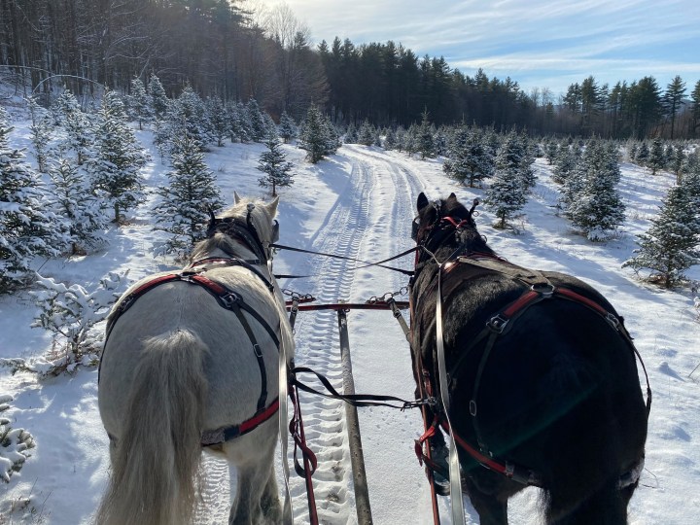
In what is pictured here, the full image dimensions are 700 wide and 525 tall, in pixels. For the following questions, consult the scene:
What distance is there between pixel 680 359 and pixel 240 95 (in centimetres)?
5368

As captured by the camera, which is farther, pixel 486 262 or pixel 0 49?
pixel 0 49

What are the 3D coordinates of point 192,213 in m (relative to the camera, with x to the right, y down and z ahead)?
(-3.28, -1.02, 8.22)

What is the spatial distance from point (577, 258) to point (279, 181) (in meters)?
11.0

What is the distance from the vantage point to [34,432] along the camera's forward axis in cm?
348

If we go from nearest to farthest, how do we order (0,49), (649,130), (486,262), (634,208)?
(486,262) → (634,208) → (0,49) → (649,130)

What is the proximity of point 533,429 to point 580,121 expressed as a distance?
8715 cm

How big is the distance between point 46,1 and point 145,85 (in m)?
11.1

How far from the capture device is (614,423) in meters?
1.57

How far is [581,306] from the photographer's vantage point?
1.81 meters

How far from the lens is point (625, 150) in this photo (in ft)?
125

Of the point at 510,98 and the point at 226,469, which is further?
the point at 510,98

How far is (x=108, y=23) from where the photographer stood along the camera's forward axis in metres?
33.3

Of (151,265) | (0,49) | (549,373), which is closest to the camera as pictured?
(549,373)

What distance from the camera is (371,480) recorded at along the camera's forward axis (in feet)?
10.8

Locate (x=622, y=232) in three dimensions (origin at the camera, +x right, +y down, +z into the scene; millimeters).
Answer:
(9190, -999, 13344)

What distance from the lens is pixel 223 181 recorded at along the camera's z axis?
54.0ft

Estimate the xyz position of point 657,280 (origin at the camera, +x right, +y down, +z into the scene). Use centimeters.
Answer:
(696, 41, 896)

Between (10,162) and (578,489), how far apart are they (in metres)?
7.89

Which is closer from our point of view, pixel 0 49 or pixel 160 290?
pixel 160 290

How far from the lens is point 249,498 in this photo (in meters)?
2.35

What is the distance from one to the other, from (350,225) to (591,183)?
323 inches

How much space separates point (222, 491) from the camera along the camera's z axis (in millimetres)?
3141
